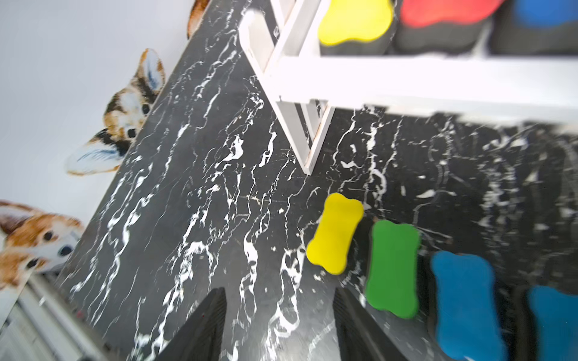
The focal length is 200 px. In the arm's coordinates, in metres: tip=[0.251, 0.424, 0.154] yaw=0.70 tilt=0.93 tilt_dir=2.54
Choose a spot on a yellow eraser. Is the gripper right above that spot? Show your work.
Yellow eraser: pixel (334, 233)
Where the gripper would land: (327, 289)
Offset right in the image ≈ 0.014 m
Offset up in the image ≈ 0.049 m
Image right, in the arm's axes = (cos(yaw), sin(yaw)) = (cos(0.70), sin(0.70)) = (0.765, 0.644)
Image up, in the arm's axes = (-sin(yaw), cos(yaw)) = (-0.644, 0.765)
Move = offset right × image right + offset up × image up = 0.014 × (0.765, 0.644) + 0.049 × (-0.644, 0.765) = (-0.021, 0.047) m
Target = tip + move = (0.251, 0.424) + (-0.021, 0.047) = (0.230, 0.471) m
Length of the move = √((-0.021)² + 0.047²) = 0.051 m
Lined up (within 0.02 m)? 0.051 ≥ 0.02, so no
